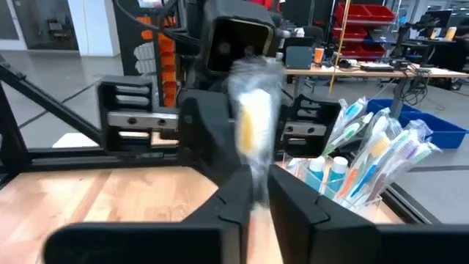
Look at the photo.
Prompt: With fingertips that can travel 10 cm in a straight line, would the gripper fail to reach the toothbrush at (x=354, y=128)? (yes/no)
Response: Yes

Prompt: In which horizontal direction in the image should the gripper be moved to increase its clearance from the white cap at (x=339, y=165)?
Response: Left

